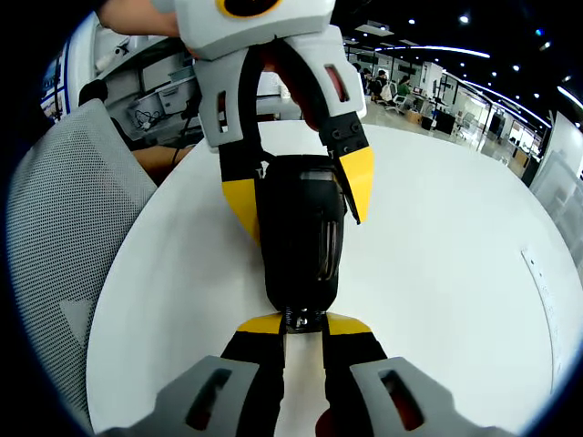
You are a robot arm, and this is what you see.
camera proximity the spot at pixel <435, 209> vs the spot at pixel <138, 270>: the spot at pixel <138, 270>
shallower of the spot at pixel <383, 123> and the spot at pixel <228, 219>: the spot at pixel <228, 219>
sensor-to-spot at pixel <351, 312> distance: 13cm
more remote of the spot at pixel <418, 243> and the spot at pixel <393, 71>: the spot at pixel <393, 71>
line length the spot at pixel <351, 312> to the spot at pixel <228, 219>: 15cm
